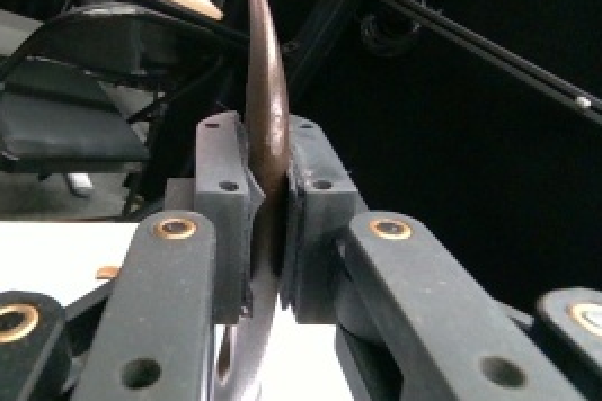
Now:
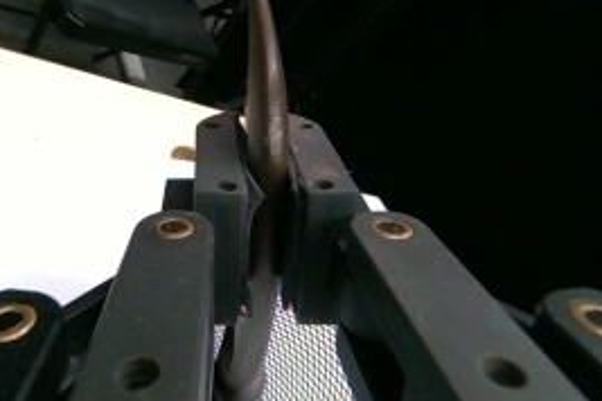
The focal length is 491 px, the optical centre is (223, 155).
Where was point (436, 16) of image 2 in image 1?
[337, 82]
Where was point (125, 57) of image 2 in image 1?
[67, 173]
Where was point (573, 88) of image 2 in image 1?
[461, 123]
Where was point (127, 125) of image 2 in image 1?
[51, 259]
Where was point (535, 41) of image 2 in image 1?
[421, 89]
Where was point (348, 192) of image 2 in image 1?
on the gripper
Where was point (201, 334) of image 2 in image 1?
on the gripper
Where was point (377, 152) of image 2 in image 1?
hidden
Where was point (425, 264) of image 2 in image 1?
on the gripper
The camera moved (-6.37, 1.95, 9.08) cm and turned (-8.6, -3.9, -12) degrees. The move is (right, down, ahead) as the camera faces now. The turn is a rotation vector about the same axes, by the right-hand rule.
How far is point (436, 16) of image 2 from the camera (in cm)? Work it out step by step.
In image 1: (337, 82)
Lens distortion: small
Corrected for the turn = (337, 82) rotated by (8.6, 3.9, 12) degrees = (398, 33)
Disparity in x = 398 - 436 = -38 px
Pixels from centre = 398 - 223 = 175 px
Depth = (focal length * move right - pixels from centre * move ahead) / disparity = (491 * (-6.37) - 175 * 9.08) / (-38) = (-3127.67 - 1589) / (-38) = -4716.67 / (-38) = 124.1 cm
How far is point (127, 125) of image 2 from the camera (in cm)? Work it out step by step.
In image 1: (51, 259)
Lens distortion: small
Corrected for the turn = (51, 259) rotated by (8.6, 3.9, 12) degrees = (80, 150)
Disparity in x = 80 - 127 = -47 px
Pixels from centre = 80 - 223 = -143 px
Depth = (focal length * move right - pixels from centre * move ahead) / disparity = (491 * (-6.37) - (-143) * 9.08) / (-47) = (-3127.67 - (-1298.44)) / (-47) = -1829.23 / (-47) = 38.9 cm
